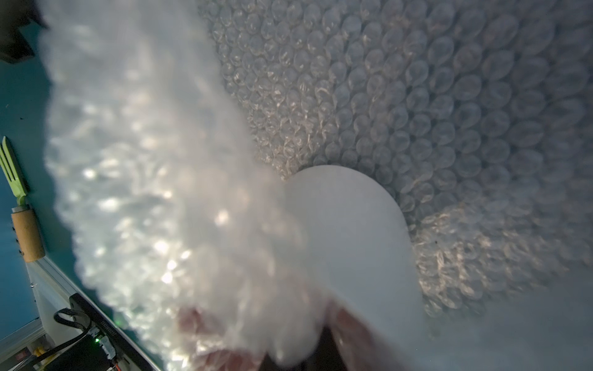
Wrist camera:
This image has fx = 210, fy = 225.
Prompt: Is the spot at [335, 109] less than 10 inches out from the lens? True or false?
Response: True

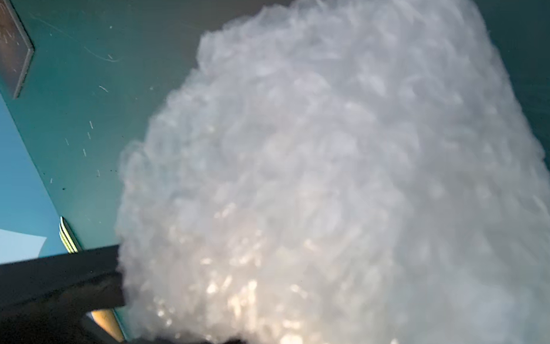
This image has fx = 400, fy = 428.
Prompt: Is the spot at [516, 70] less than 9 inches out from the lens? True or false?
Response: True

